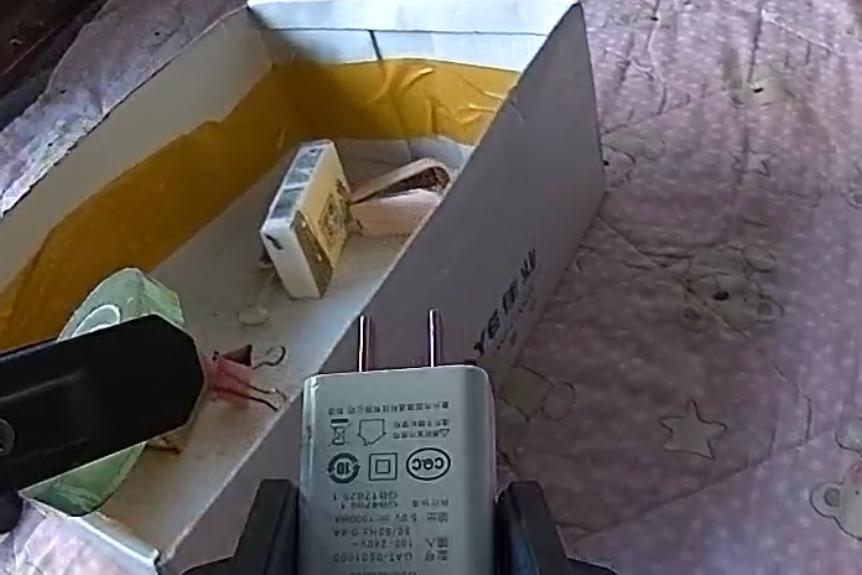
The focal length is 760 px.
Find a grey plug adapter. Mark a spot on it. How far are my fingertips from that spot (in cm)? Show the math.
Where the fingertips would meet: at (403, 514), depth: about 12.9 cm
Grey plug adapter: at (395, 501), depth: about 11.1 cm
Forward = object depth - fingertip depth = 11.1 - 12.9 = -1.8 cm
Right of the fingertips: about -0.1 cm
Down from the fingertips: about -0.7 cm
Straight-line distance = sqrt(forward^2 + right^2 + down^2) = sqrt((-1.8)^2 + (-0.1)^2 + (-0.7)^2) = 1.9 cm
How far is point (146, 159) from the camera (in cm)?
41.2
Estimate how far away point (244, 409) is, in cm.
37.7
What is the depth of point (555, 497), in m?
0.299
